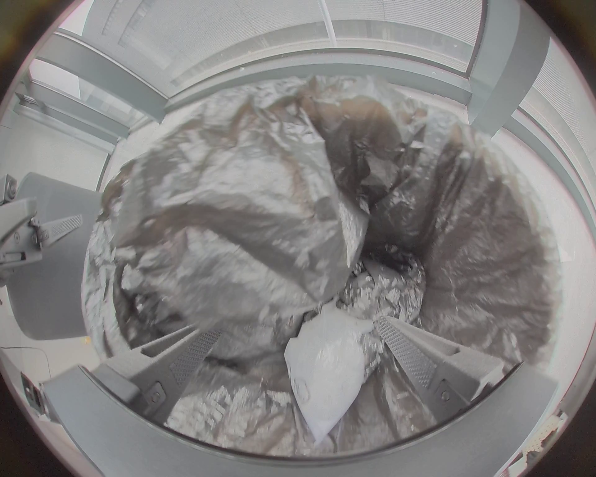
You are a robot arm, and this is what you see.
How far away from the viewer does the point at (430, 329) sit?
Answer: About 19.6 centimetres
